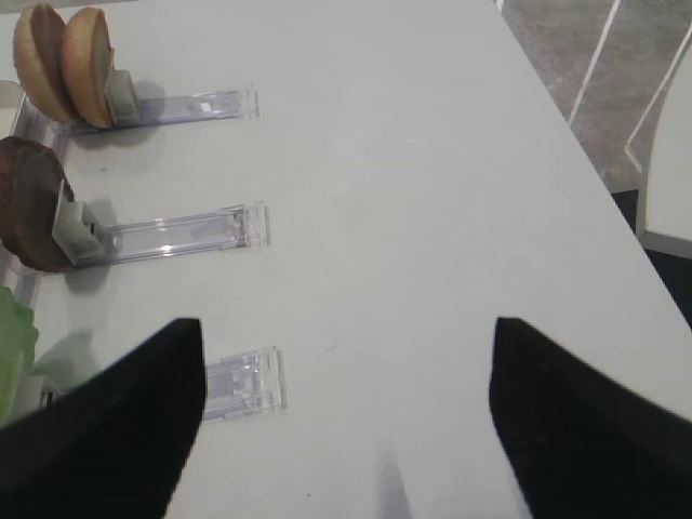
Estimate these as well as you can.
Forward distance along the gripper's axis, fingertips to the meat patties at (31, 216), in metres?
0.208 m
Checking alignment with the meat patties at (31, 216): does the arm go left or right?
left
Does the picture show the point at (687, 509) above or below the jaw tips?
below
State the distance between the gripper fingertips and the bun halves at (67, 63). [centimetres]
39.2 cm
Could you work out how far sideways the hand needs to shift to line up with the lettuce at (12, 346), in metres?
left by 0.173 m
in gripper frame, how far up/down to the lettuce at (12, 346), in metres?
down by 0.083 m
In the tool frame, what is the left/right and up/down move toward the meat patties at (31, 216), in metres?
left by 0.194 m, down by 0.038 m
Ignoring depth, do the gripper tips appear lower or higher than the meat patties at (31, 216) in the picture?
lower
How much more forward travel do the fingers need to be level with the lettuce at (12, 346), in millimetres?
133 mm
